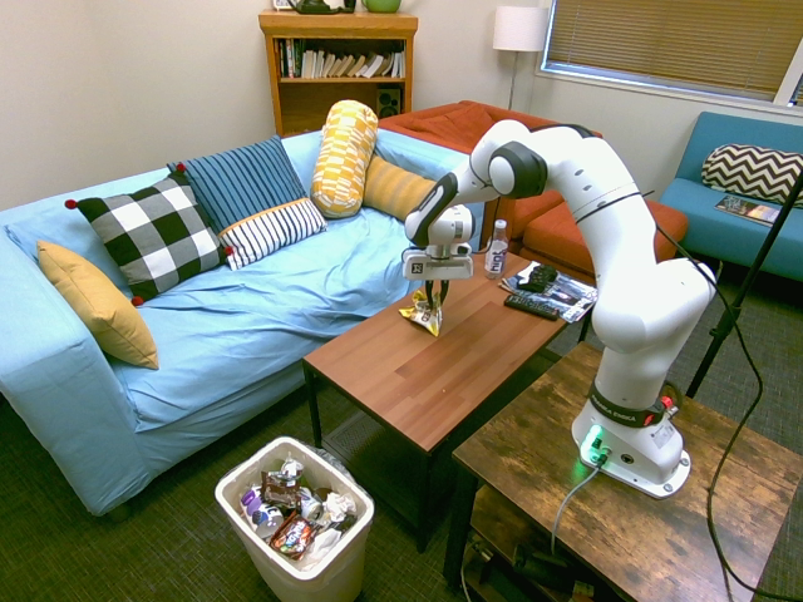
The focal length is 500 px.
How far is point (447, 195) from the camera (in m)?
1.102
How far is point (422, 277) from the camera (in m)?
1.409
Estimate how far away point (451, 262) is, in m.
1.406
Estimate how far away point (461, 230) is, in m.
1.249
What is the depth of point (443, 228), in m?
1.232
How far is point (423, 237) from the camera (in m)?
1.218
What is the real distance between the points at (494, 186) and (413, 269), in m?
0.413
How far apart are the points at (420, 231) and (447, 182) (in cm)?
15.5
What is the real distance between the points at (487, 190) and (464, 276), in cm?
40.0
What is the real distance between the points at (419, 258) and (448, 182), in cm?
33.0
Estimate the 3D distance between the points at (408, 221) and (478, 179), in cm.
24.9
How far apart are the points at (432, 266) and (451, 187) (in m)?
0.347
